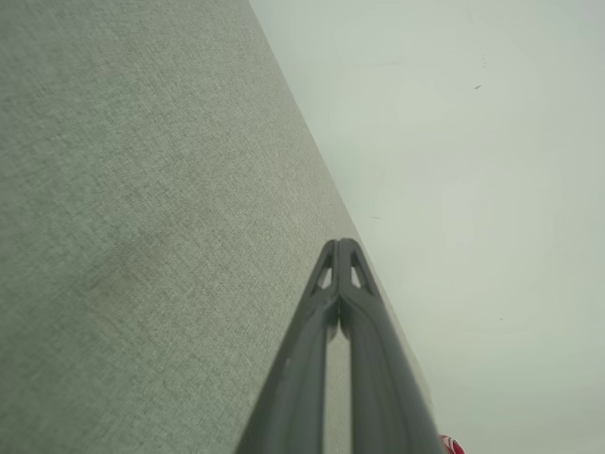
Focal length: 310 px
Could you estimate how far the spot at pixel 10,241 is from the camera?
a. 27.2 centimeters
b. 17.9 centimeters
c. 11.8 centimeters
c.
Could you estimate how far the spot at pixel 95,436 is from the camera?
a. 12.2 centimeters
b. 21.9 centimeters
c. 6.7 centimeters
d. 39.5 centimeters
a.
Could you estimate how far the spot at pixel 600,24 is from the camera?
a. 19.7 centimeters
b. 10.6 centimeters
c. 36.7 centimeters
c.
